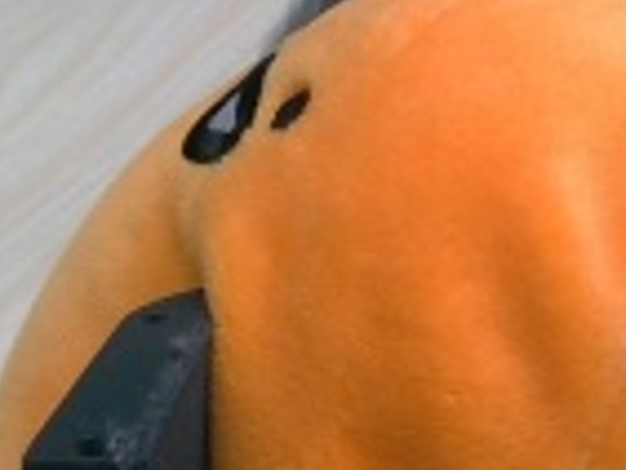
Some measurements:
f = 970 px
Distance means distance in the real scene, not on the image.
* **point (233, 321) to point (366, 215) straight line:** 0.016 meters
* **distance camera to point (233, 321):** 0.088 meters
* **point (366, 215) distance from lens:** 0.083 meters
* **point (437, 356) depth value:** 0.078 meters
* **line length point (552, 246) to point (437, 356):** 0.013 meters
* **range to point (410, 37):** 0.087 meters
